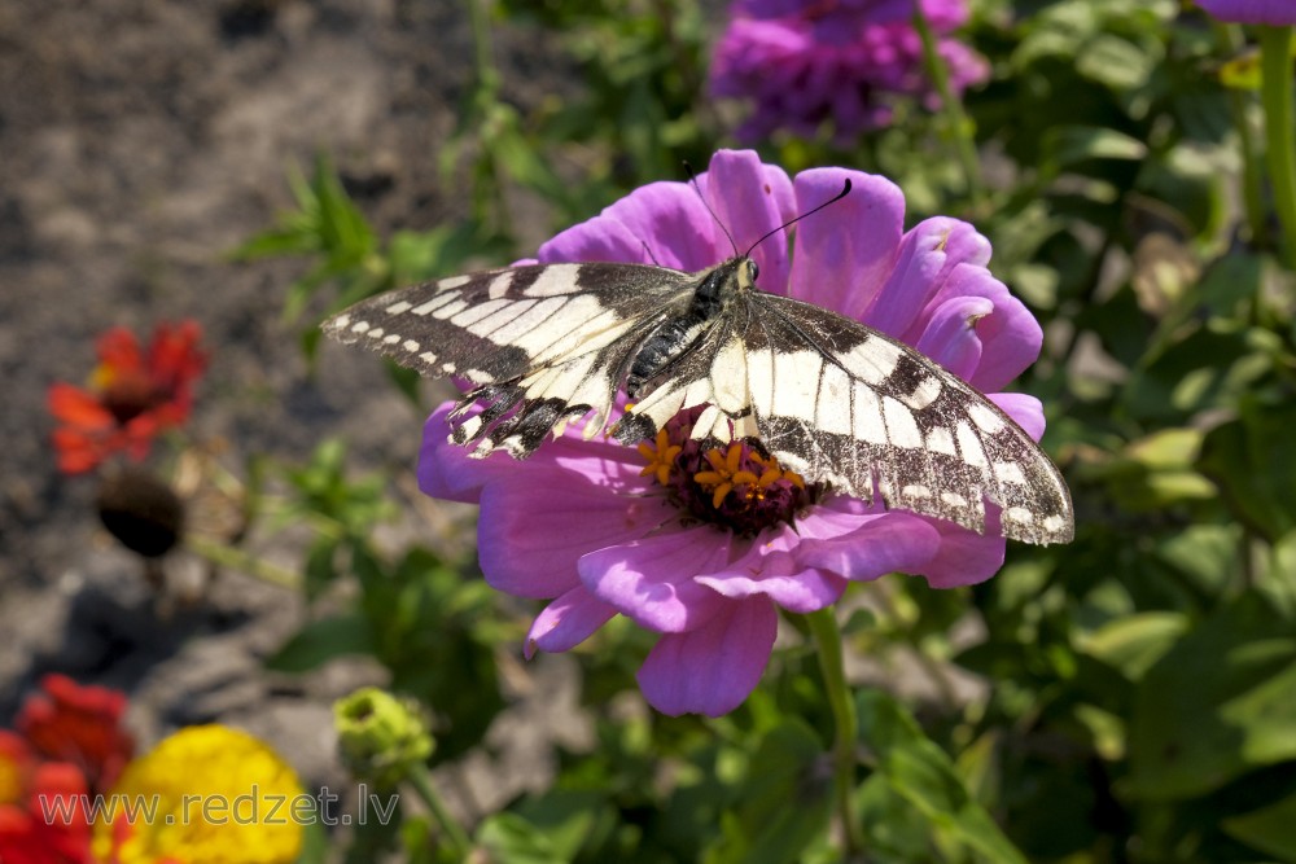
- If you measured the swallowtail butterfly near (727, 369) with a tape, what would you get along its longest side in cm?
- 7.1 cm
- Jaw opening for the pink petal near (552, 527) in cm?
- 1.2 cm
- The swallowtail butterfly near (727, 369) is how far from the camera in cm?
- 17.1 cm
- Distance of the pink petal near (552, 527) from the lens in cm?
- 17.7 cm
